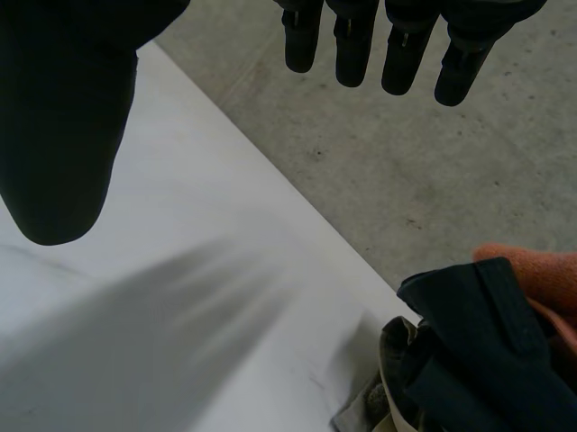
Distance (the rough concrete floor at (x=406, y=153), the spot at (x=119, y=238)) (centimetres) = 49.5
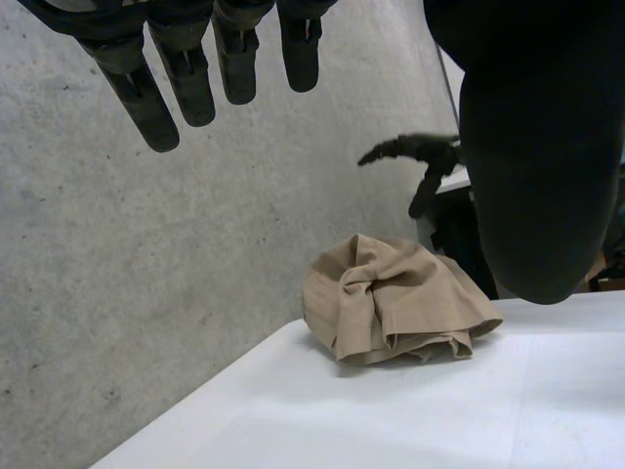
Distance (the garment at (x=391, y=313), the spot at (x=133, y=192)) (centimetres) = 48.9
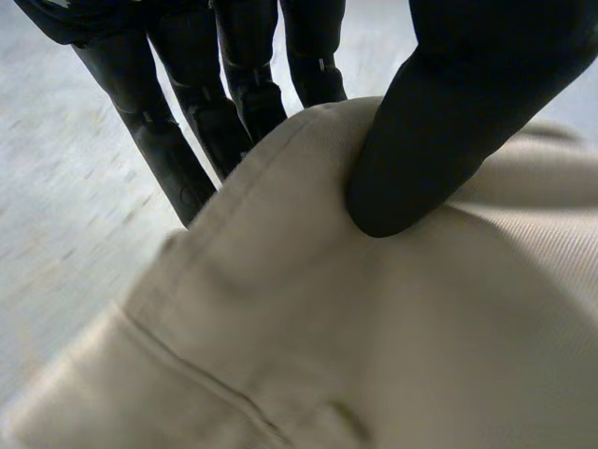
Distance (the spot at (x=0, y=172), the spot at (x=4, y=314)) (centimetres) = 31.0
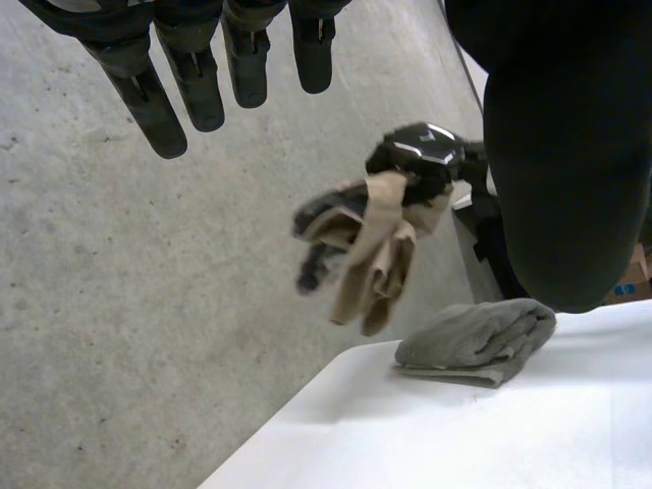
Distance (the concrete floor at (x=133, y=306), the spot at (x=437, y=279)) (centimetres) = 107.0
